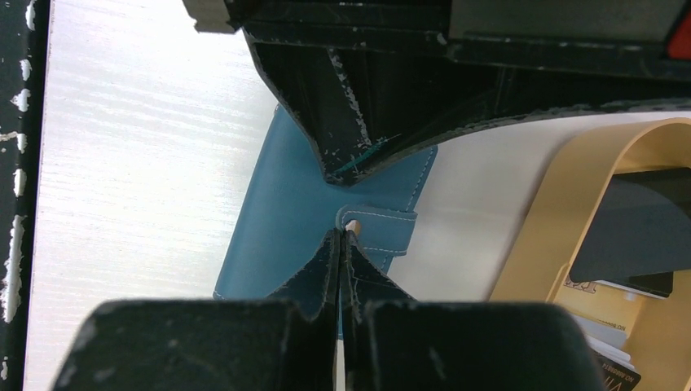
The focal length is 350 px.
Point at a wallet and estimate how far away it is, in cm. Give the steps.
Pixel: (296, 207)
Edge pixels: (245, 198), (406, 247)
Apparent span = √((406 − 245)² + (247 − 198)²) = 168 px
True span ≈ 7.7 cm
Distance = focal length × true span ÷ apparent span = 350 × 7.7 ÷ 168 = 16.0 cm
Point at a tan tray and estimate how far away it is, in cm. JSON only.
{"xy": [608, 151], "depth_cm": 15.7}
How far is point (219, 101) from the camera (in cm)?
15.7
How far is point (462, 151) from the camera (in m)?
0.183
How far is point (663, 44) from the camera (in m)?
0.047
